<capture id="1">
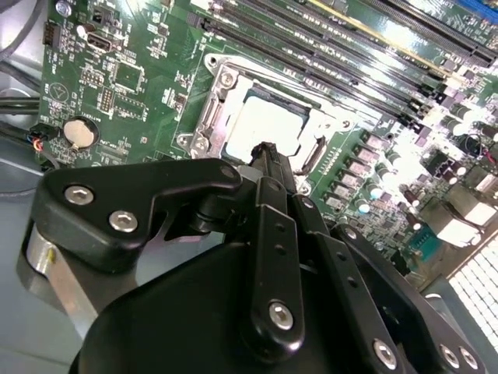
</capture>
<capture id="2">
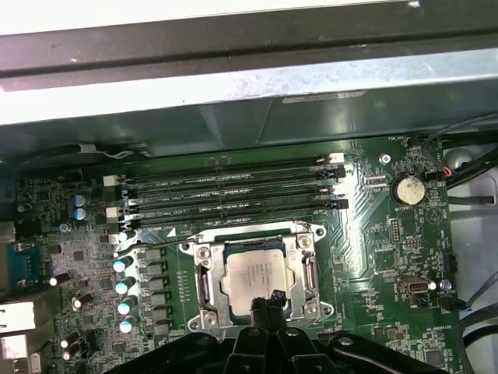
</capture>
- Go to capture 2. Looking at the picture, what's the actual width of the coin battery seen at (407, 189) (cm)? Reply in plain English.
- The coin battery seen at (407, 189) is roughly 2.4 centimetres across.
